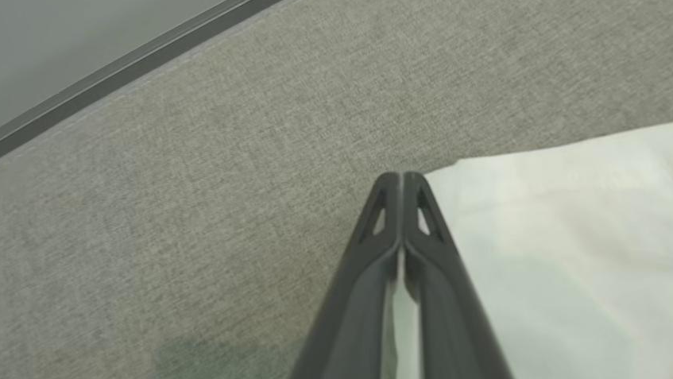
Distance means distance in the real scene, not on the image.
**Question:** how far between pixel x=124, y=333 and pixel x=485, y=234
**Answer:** I get 127 mm.

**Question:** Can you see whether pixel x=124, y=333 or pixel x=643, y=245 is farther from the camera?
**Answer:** I think pixel x=124, y=333.

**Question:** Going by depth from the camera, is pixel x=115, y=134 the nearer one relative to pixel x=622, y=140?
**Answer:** No.

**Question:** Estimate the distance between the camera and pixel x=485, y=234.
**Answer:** It's about 132 mm away.

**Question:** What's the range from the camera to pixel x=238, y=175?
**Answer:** 149 mm from the camera.

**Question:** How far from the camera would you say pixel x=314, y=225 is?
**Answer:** It's roughly 138 mm from the lens.

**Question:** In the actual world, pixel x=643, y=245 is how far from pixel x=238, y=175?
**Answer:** Roughly 142 mm in a straight line.

